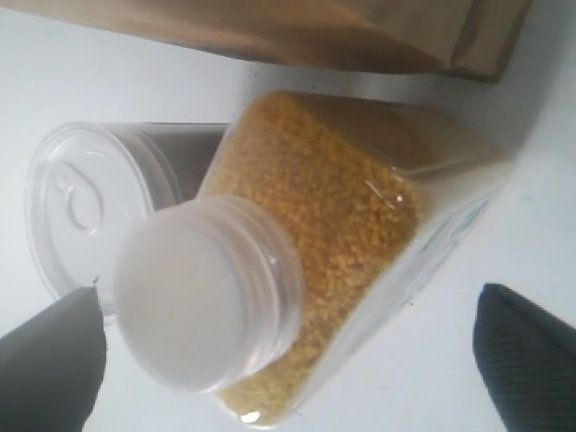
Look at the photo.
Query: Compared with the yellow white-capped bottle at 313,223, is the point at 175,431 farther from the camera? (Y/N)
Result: Y.
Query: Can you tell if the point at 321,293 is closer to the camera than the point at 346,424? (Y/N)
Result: Y.
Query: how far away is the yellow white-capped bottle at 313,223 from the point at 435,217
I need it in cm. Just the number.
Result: 2.8
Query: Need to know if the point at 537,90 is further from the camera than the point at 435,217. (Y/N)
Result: Y.
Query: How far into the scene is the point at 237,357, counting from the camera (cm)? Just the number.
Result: 9.4
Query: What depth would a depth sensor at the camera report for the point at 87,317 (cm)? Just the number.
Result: 11.1
